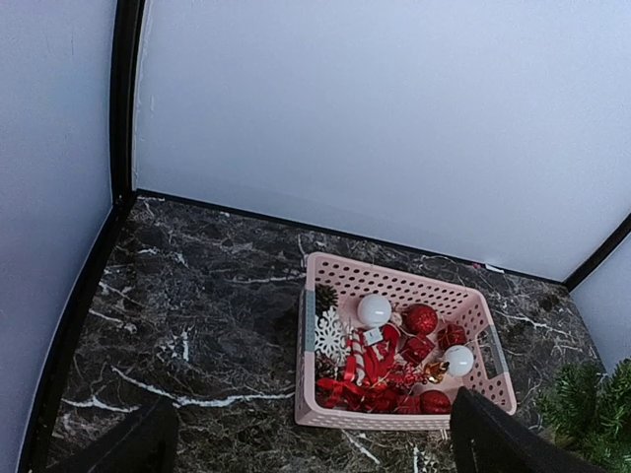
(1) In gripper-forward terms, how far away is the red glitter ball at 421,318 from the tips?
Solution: 12.4 in
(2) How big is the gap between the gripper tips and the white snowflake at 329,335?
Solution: 13.4 in
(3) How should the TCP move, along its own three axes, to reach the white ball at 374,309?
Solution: 3.5 in right, then 7.4 in down, then 12.4 in forward
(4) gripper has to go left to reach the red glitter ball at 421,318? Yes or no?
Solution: No
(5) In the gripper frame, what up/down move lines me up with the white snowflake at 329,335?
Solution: 7.9 in down
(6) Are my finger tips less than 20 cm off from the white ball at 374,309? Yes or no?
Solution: No
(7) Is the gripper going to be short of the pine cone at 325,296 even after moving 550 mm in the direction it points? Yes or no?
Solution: No
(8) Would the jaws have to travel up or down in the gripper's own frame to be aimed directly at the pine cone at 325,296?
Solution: Down
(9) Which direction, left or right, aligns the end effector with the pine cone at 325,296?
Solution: Right
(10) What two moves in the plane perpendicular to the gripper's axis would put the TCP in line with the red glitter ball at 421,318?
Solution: 6.4 in right, then 8.2 in down
